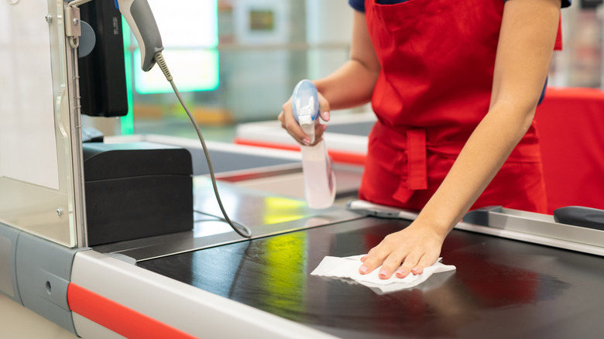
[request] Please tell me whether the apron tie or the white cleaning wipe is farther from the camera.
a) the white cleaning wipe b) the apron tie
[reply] b)
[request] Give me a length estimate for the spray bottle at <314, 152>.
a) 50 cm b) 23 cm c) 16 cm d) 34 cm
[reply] b)
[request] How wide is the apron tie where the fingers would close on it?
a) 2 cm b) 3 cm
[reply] b)
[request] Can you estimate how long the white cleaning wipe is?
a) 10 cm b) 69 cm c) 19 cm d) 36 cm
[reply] c)
